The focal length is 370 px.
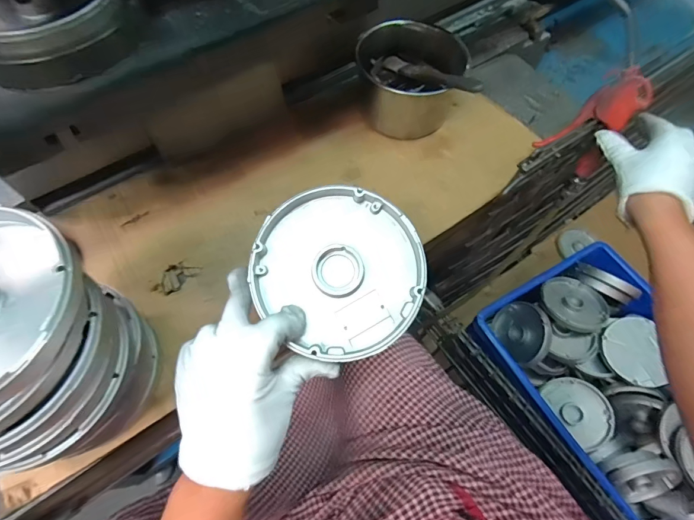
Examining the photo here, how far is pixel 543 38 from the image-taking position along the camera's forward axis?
69.7 cm

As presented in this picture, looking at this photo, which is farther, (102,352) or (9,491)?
(9,491)

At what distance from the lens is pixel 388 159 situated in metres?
0.520

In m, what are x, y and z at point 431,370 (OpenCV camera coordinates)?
(0.113, 0.147, 0.502)

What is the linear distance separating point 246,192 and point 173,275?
0.136 m

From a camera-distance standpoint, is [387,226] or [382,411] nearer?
[387,226]

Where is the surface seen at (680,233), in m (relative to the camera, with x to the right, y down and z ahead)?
(0.320, -0.025, 0.358)

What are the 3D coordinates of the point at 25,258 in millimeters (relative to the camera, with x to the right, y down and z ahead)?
(-222, -1, 259)

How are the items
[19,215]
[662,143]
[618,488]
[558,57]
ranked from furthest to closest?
[558,57] → [618,488] → [662,143] → [19,215]

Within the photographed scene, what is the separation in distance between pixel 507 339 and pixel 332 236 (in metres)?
0.651

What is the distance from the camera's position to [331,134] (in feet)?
1.763

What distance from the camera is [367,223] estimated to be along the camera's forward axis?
1.071 feet

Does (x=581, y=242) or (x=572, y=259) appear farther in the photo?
(x=581, y=242)

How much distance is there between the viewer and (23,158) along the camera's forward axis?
0.321 m

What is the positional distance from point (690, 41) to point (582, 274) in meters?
0.653

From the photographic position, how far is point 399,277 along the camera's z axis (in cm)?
31.6

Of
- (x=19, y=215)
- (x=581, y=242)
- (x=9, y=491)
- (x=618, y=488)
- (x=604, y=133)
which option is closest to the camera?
(x=19, y=215)

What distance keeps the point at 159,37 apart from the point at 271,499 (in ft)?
1.891

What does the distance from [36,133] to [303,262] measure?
0.833ft

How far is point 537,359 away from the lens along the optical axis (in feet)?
2.596

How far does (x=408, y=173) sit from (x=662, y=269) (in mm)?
298

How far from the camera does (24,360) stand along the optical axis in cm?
21.8

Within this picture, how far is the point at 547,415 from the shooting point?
28.71 inches
